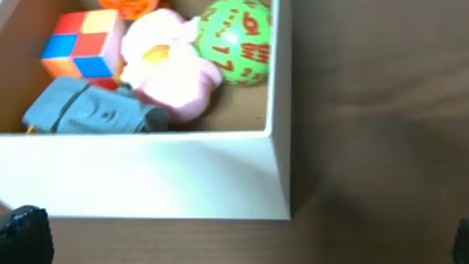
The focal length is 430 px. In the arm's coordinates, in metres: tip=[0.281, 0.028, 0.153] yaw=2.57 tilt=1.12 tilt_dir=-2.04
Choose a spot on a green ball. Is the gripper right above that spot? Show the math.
Green ball: pixel (235, 20)
Spot straight below the gripper: below the picture
Error right in the picture ≈ -0.031 m
Error up in the picture ≈ 0.185 m
Picture right, in the arm's axes = (cos(yaw), sin(yaw)) = (cos(2.57), sin(2.57)) = (-0.841, 0.541)
Picture up, in the arm's axes = (-sin(yaw), cos(yaw)) = (-0.541, -0.841)
Move = error right × picture right + error up × picture up = -0.031 × (-0.841, 0.541) + 0.185 × (-0.541, -0.841) = (-0.074, -0.172) m
New position = tip + move = (0.281, 0.028) + (-0.074, -0.172) = (0.207, -0.144) m
Distance to move = √((-0.074)² + (-0.172)²) = 0.187 m
Lined up (within 0.02 m)? 0.187 ≥ 0.02, so no
